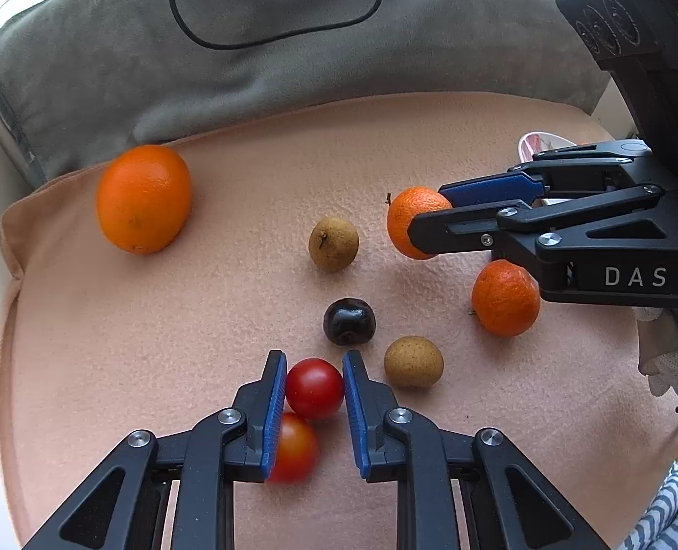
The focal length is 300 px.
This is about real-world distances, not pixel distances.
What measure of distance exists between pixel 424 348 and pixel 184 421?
0.117 m

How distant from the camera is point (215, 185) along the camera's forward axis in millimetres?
198

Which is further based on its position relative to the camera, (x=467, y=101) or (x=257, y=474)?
(x=467, y=101)

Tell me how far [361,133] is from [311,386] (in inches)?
8.05

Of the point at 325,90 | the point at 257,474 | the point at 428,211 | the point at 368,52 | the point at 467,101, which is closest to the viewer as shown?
the point at 257,474

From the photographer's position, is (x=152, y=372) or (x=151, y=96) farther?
(x=151, y=96)

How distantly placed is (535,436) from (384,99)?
0.289 metres

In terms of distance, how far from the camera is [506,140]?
0.824ft

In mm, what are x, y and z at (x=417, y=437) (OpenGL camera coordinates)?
(22, -43, -70)

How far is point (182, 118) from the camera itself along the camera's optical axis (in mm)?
199

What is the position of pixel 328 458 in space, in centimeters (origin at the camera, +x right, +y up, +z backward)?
(-0.3, -8.1, -11.5)

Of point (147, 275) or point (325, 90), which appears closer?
point (147, 275)

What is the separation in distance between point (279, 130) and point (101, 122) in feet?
0.529

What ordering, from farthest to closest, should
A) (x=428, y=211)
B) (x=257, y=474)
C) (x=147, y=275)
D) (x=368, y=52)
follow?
(x=368, y=52)
(x=147, y=275)
(x=428, y=211)
(x=257, y=474)

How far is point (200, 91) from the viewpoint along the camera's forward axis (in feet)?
0.622

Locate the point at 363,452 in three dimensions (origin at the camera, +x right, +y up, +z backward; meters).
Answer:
(0.008, -0.048, -0.071)

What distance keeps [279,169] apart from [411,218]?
11.6 cm

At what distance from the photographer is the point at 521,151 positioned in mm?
191

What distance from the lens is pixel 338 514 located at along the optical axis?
3.96 inches

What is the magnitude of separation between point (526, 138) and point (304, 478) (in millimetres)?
291

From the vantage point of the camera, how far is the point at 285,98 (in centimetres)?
21.0

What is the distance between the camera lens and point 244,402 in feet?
0.279

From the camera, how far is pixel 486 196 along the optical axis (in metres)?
0.138
